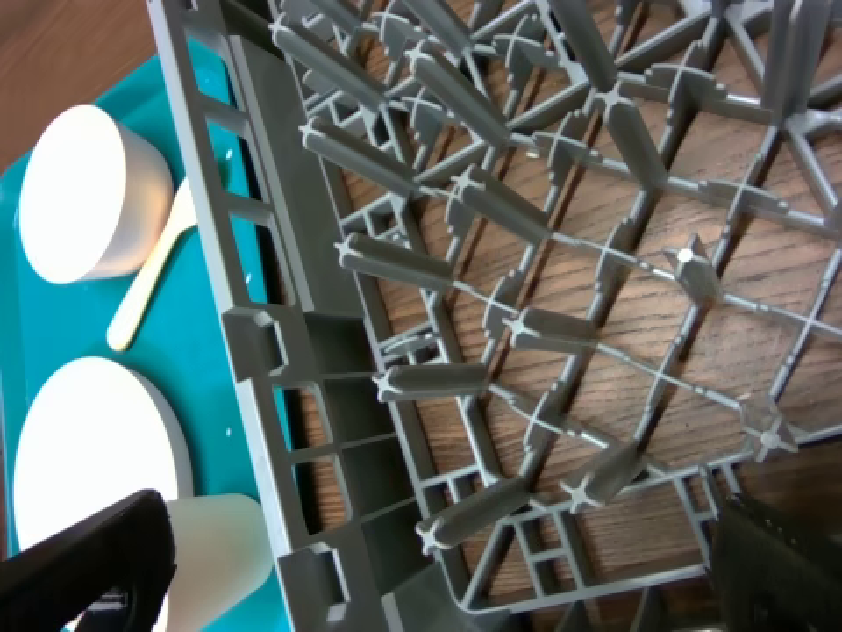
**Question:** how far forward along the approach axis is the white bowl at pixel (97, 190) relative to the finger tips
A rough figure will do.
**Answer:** 29 cm

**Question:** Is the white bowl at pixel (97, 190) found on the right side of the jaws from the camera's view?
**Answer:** Nope

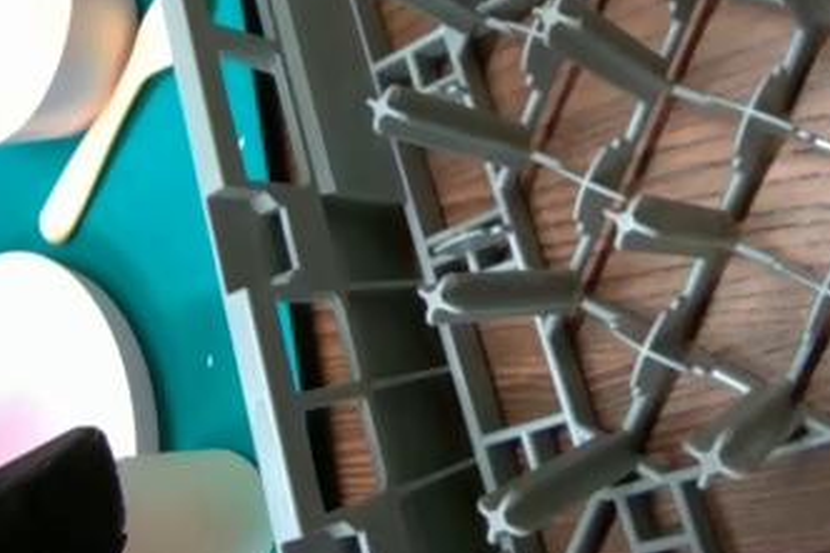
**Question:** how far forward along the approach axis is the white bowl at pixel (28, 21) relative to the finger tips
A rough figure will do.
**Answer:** 31 cm

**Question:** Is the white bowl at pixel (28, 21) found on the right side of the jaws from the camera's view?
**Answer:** Nope

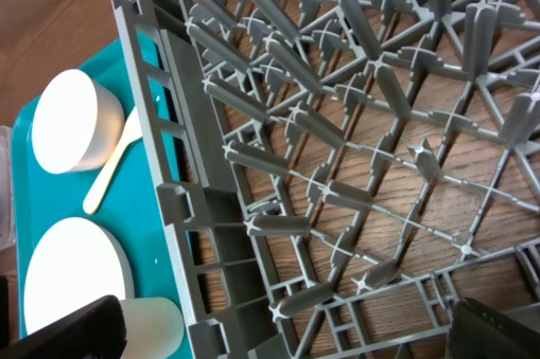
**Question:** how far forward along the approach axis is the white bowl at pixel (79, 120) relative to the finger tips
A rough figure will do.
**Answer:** 30 cm

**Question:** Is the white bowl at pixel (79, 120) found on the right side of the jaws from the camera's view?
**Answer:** Nope

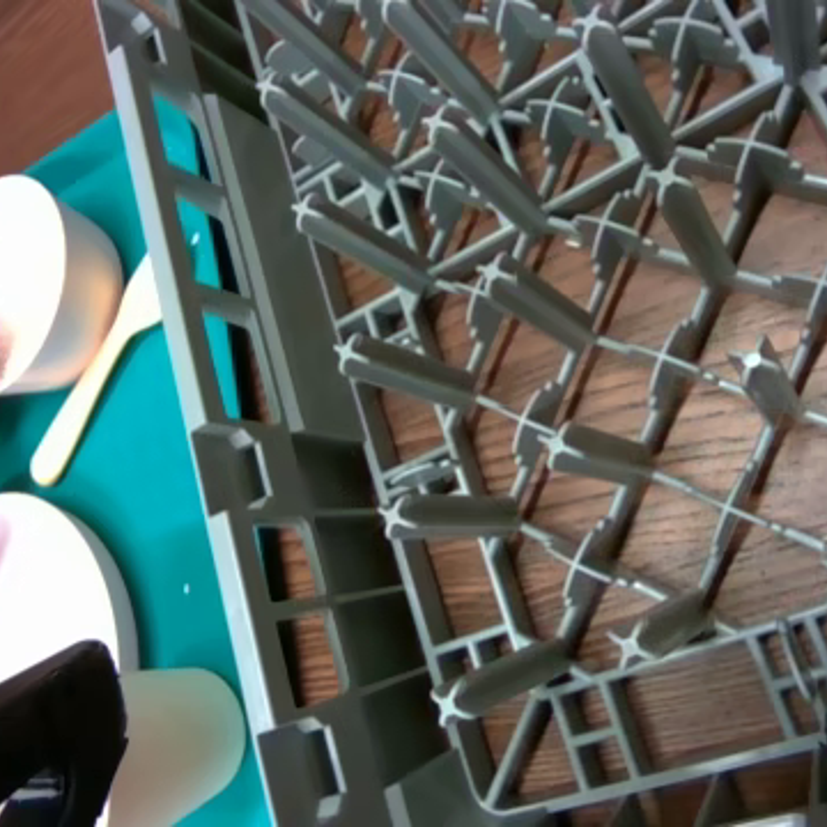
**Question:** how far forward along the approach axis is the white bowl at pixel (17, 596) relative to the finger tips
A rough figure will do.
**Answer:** 26 cm

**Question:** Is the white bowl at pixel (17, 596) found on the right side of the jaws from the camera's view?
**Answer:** Nope

